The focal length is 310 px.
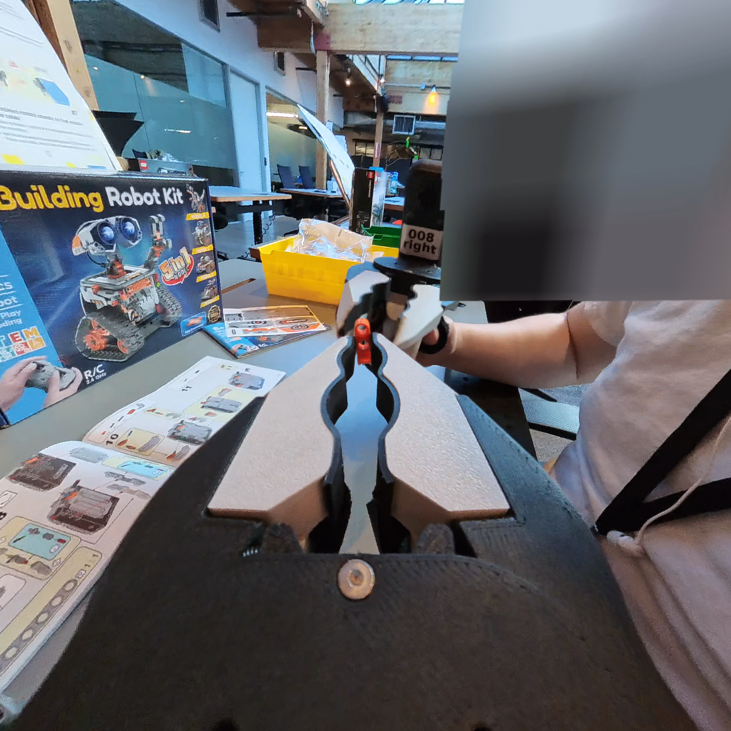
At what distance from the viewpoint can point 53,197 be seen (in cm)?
29.1

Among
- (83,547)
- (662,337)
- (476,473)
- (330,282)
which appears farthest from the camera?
(330,282)

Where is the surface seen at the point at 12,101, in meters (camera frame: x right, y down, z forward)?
(-0.420, -0.314, 0.365)

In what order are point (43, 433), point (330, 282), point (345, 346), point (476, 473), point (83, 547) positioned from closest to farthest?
point (476, 473) < point (345, 346) < point (83, 547) < point (43, 433) < point (330, 282)

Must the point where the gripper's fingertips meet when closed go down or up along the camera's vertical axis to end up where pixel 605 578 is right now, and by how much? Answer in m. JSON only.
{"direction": "down", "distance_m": 0.051}

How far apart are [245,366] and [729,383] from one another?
18.39 inches

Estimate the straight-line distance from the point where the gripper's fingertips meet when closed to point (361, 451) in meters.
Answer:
0.199

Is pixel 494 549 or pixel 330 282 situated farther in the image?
pixel 330 282

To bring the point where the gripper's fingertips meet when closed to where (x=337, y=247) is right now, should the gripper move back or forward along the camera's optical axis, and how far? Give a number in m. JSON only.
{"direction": "forward", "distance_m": 0.610}

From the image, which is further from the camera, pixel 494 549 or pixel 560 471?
pixel 560 471

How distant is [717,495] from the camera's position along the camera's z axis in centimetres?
17.3

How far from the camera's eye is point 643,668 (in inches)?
1.73

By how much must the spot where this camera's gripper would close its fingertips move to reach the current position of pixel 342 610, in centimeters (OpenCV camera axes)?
(-0.3, 5.2, -10.6)

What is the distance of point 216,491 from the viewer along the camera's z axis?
68 millimetres

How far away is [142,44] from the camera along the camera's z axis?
156.39 inches

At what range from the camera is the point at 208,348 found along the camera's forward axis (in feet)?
1.563

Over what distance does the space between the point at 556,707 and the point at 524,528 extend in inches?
1.03

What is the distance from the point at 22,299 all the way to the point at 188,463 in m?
0.365

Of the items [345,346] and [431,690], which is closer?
[431,690]

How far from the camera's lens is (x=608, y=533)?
221 millimetres

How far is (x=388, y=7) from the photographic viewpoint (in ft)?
15.101

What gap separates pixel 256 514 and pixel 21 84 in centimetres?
63.0

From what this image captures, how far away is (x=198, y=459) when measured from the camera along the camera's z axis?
2.98 inches

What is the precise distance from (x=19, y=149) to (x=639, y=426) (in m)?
0.707

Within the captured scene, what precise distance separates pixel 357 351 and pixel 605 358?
14.71 inches

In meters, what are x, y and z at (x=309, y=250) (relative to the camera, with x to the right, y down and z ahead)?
(-0.130, -0.266, 0.710)

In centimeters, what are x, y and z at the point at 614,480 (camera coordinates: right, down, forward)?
(19.6, 9.1, 24.2)
